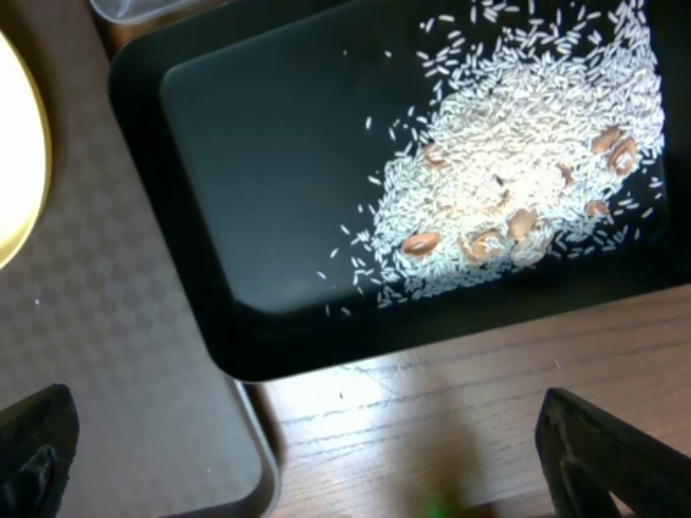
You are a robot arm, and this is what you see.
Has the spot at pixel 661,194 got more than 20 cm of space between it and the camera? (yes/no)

yes

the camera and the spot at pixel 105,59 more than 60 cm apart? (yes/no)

no

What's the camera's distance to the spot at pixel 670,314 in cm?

28.9 cm

